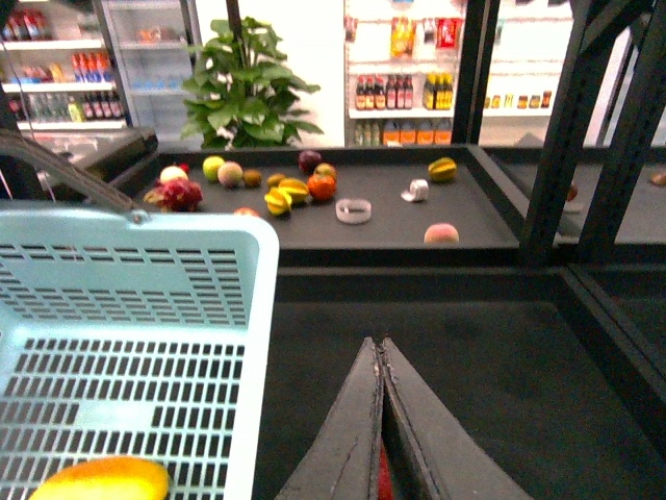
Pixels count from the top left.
(1) Who is nearer to the camera, the mango near x=104, y=478 or point x=612, y=409?
Solution: mango near x=104, y=478
(2) distance camera point x=143, y=366
[centimeters] No need to be exact. Just the number.
Solution: 52
(3) Depth reading at point x=424, y=442? [centimeters] No need to be exact. Just the number.
Solution: 7
(4) Report the depth value at point x=575, y=281. [centimeters] No need to be exact. Just the number.
Solution: 78
(5) What's the distance to point x=200, y=172 from the camera position? [centimeters] No need to be exact. Just the number.
Solution: 151
(6) Depth to point x=132, y=470, please. [centimeters] No need to be exact. Just the number.
Solution: 40
